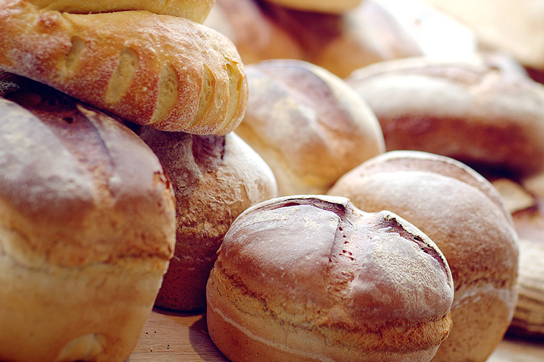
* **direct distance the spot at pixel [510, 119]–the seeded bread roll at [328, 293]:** 43.2 cm
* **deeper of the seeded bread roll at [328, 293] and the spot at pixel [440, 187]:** the spot at pixel [440, 187]
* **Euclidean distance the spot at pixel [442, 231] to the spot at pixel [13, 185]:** 35.2 cm
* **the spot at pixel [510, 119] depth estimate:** 107.8 cm
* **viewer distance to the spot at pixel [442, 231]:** 82.1 cm
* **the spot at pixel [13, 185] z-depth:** 62.0 cm
